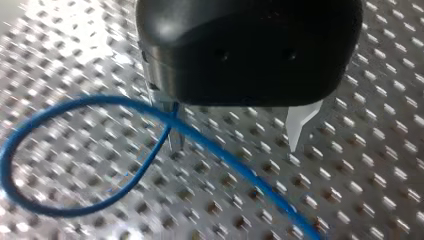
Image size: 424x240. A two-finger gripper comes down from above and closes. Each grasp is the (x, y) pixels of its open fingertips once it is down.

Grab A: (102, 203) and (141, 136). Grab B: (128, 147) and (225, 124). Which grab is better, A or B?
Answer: B

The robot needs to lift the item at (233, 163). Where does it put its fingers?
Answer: [[174, 177], [209, 103]]

